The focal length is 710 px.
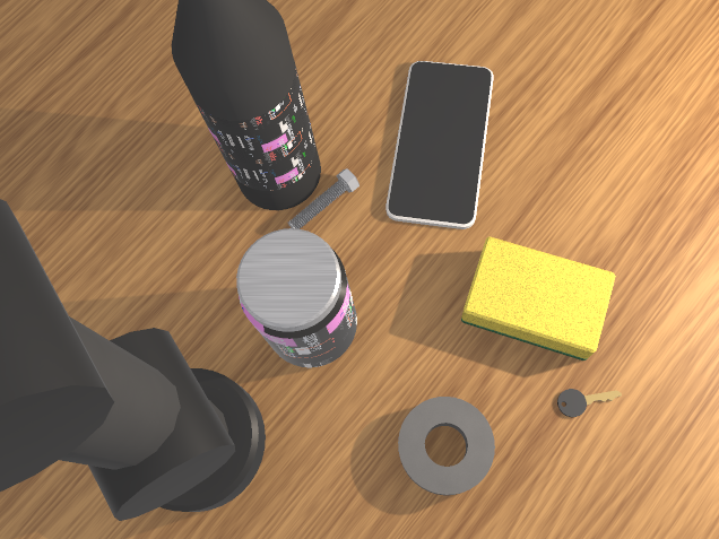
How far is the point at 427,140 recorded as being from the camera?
0.63 meters

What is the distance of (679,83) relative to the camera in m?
0.64

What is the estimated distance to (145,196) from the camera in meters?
0.64

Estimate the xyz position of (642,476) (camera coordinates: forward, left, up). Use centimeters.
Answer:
(53.0, -21.1, -15.5)

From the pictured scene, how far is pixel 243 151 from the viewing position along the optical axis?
1.717 feet

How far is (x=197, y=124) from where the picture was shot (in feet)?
2.16

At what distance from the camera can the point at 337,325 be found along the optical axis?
49.9 cm

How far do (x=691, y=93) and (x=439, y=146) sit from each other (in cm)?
23.0

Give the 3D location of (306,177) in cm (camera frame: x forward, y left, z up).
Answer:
(59.6, 4.4, 7.7)

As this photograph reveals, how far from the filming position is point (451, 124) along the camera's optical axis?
0.63 meters

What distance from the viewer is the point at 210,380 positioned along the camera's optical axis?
1.774 ft

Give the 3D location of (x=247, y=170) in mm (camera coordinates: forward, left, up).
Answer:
(553, 88, 78)

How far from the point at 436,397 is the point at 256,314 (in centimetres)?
16.4

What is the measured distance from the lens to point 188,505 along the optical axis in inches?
20.14

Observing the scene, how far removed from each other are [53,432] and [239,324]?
338mm
